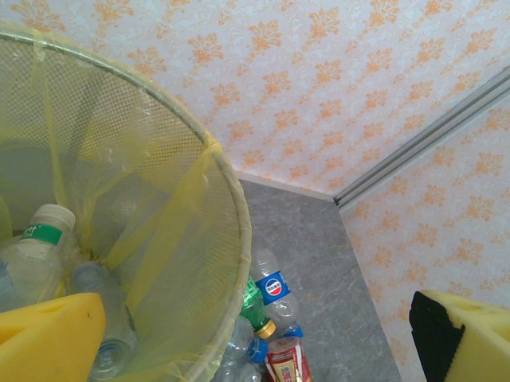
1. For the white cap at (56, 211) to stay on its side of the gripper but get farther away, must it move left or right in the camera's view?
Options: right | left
left
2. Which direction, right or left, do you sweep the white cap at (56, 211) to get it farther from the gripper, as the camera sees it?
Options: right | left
left
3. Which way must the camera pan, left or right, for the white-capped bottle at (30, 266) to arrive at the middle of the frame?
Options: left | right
left
